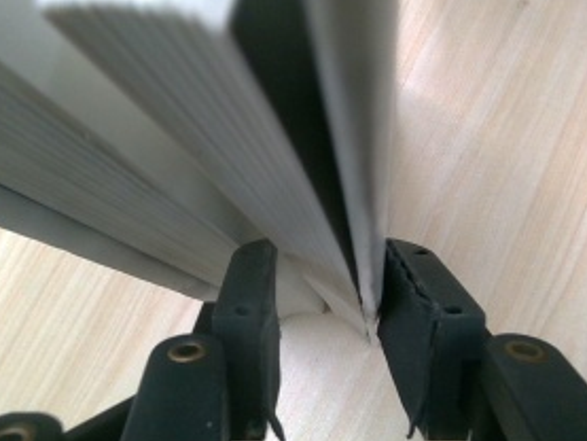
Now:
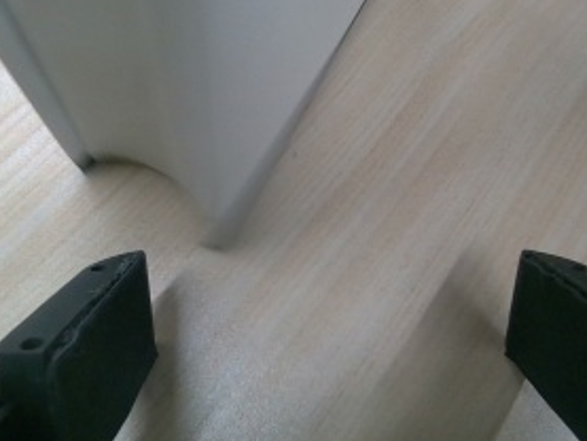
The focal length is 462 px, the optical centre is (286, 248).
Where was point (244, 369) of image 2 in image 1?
[367, 406]
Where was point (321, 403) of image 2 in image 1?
[407, 417]
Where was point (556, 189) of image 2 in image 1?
[518, 275]
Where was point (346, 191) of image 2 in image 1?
hidden
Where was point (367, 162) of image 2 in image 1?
hidden
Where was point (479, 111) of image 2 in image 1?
[469, 230]
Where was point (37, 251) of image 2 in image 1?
hidden
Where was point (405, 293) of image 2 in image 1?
hidden
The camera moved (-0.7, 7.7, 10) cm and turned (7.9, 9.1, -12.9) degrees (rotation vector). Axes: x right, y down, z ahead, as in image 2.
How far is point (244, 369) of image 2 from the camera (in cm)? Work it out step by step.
Same point in image 1: (367, 406)
Lens distortion: small
Without the rotation = (367, 406) rotated by (-7.9, -9.1, 12.9) degrees = (250, 486)
Shift in y = 486 − 369 = 117 px
Pixels from centre = 486 − 248 = 238 px
Depth = (focal length × move down − pixels from centre × move ahead) ÷ shift = (462 × 7.7 − 238 × 10) ÷ 117 = (3557.4 − 2380) ÷ 117 = 1177.4 ÷ 117 = 10.1 cm
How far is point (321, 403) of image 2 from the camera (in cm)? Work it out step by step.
Same point in image 1: (407, 417)
Lens distortion: small
Without the rotation = (407, 417) rotated by (-7.9, -9.1, 12.9) degrees = (288, 504)
Shift in y = 504 − 403 = 101 px
Pixels from centre = 504 − 248 = 256 px
Depth = (focal length × move down − pixels from centre × move ahead) ÷ shift = (462 × 7.7 − 256 × 10) ÷ 101 = (3557.4 − 2560) ÷ 101 = 997.4 ÷ 101 = 9.9 cm
